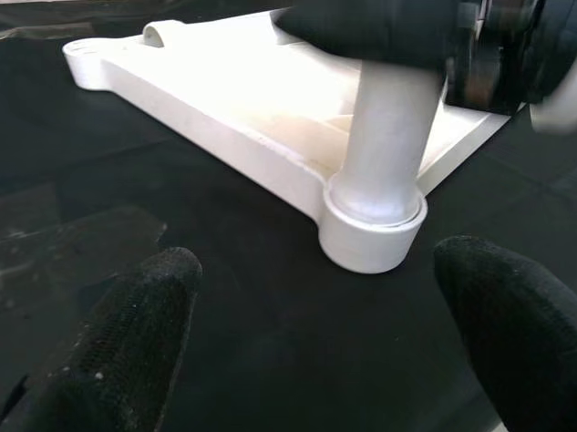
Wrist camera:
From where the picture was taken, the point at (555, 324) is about 2.5 inches away.
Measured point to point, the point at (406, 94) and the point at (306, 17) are 2.1 inches apart.
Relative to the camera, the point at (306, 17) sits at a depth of 5.0 inches.
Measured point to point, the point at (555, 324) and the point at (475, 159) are 11.9 inches apart.
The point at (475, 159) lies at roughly 13.0 inches from the camera.
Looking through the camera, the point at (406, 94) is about 6.1 inches away.
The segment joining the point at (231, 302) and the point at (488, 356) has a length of 5.8 inches.
